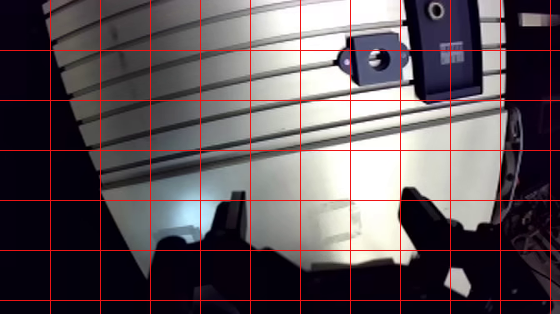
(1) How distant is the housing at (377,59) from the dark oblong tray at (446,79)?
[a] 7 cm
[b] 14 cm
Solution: b
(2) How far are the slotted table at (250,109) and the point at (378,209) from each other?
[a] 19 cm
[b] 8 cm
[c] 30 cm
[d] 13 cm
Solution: c
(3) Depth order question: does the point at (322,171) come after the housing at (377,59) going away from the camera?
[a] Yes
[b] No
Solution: a
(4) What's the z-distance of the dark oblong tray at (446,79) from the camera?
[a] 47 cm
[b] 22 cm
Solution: a
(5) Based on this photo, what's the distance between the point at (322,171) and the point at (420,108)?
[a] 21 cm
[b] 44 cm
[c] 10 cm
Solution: a
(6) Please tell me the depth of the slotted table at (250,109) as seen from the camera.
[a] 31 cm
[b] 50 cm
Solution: b
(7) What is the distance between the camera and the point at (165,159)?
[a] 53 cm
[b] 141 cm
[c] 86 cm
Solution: a
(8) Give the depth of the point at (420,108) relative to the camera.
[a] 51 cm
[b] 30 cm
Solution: a
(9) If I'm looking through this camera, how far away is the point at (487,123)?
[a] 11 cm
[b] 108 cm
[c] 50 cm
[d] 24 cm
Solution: c
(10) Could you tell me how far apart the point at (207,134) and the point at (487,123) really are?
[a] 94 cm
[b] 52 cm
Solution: b
